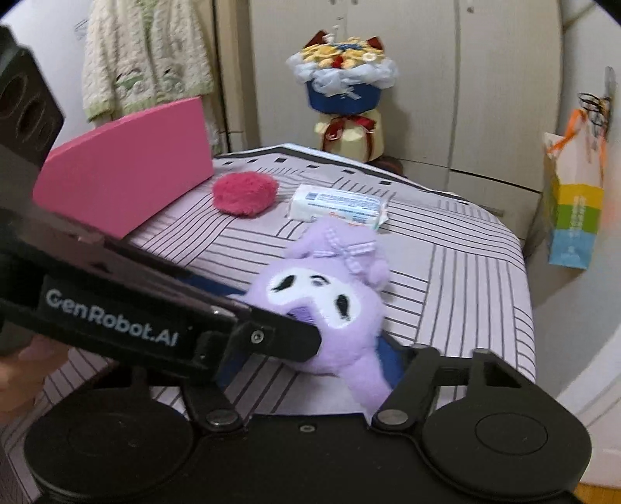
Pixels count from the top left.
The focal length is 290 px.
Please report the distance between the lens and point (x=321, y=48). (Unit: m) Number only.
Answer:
0.56
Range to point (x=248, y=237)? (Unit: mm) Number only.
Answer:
240
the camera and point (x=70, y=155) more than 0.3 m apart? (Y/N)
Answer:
N.
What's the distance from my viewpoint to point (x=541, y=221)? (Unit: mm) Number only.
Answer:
714
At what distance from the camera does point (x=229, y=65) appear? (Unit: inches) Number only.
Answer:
38
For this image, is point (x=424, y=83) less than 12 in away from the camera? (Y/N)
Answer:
N.
